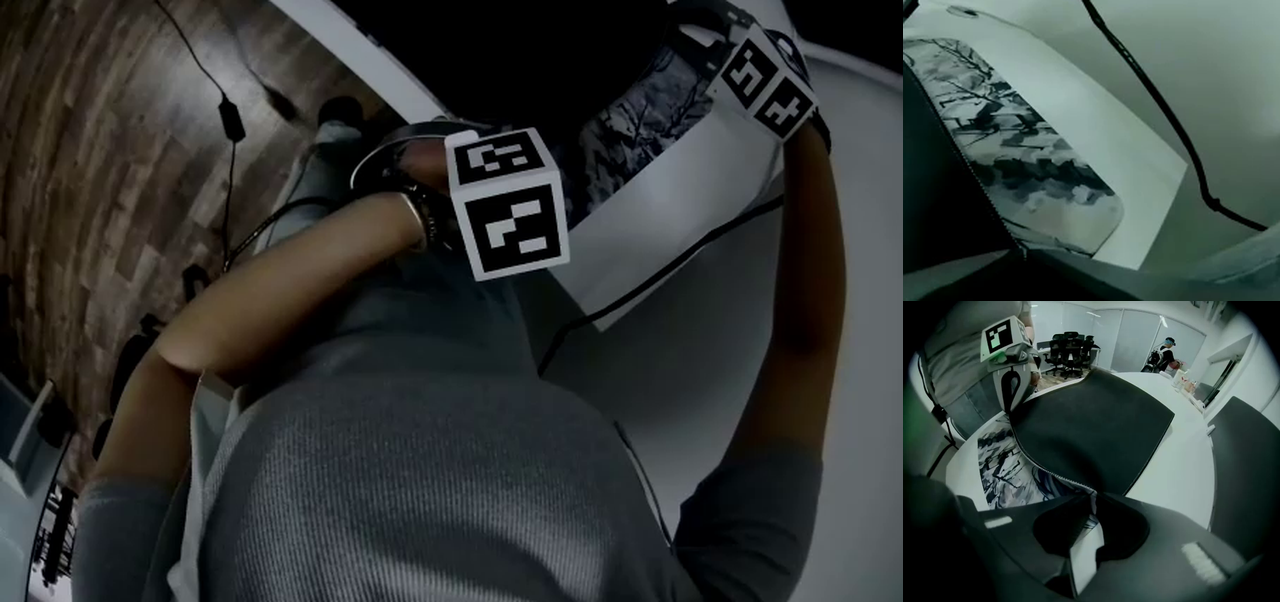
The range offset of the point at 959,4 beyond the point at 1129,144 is 71 mm.
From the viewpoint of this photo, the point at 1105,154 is 219 mm away.
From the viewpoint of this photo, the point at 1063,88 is 272 mm away.
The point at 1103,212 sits 165 mm from the camera.
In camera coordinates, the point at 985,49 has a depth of 241 mm.
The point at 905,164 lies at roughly 92 mm from the camera.
